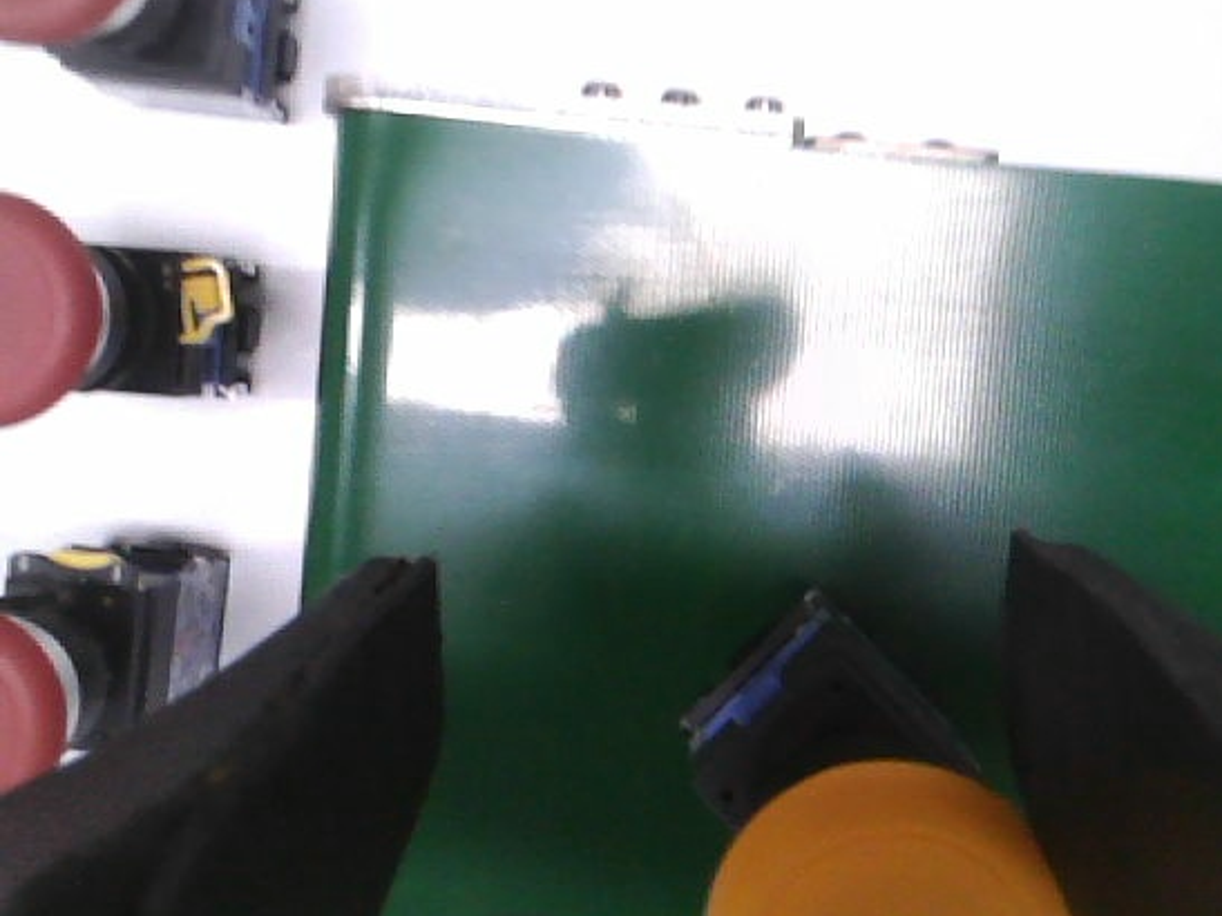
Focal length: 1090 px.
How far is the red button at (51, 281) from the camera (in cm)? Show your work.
Physical span ≈ 3.1 cm
Opposite edges: (51, 215), (51, 405)
Span in pixels = 405 − 215 = 190 px
Depth = focal length × physical span ÷ span in pixels = 1090 × 3.1 ÷ 190 = 17.8 cm
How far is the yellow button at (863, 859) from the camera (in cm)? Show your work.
Physical span ≈ 2.9 cm
Opposite edges: (724, 859), (1042, 859)
Span in pixels = 1042 − 724 = 318 px
Depth = focal length × physical span ÷ span in pixels = 1090 × 2.9 ÷ 318 = 9.9 cm
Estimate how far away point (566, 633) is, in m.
0.18
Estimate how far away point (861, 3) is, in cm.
25.3
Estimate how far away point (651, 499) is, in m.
0.18
